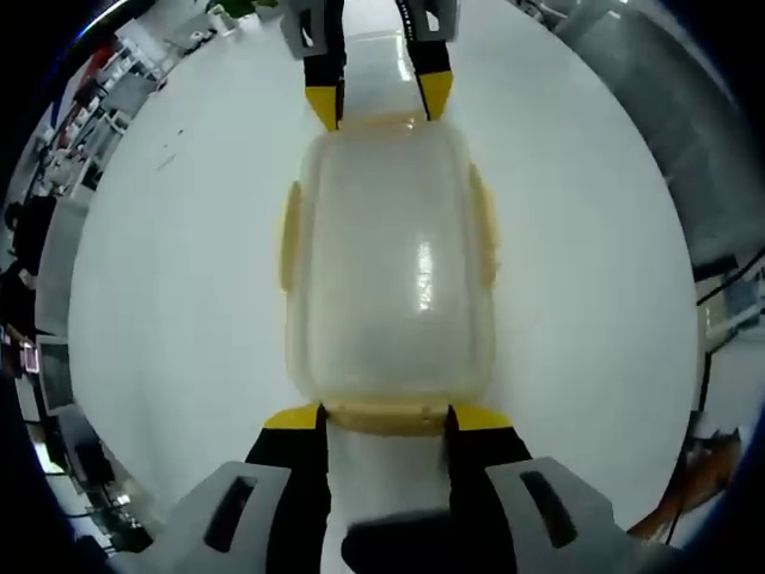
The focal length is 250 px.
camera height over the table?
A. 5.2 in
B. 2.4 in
A. 5.2 in
